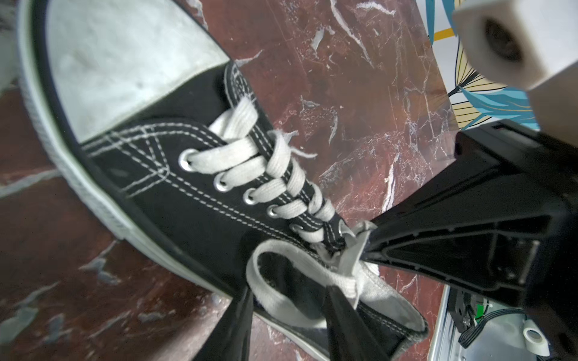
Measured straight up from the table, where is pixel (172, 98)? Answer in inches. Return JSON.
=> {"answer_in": 1.7}
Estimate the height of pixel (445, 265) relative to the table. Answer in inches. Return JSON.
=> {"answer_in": 3.2}
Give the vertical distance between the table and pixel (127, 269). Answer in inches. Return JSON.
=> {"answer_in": 0.0}
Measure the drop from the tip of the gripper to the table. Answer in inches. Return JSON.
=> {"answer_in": 1.7}
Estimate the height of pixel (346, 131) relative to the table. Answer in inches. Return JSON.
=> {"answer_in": 0.0}
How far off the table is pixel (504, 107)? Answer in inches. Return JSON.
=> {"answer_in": 2.7}
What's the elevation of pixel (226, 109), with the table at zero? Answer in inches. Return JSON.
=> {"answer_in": 1.6}
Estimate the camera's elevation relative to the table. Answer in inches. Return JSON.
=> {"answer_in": 5.0}
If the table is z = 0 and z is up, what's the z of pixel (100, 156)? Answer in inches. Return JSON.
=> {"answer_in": 1.3}
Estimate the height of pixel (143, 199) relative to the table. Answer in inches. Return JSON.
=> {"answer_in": 1.1}
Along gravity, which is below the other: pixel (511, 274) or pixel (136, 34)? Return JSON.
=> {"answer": "pixel (136, 34)"}
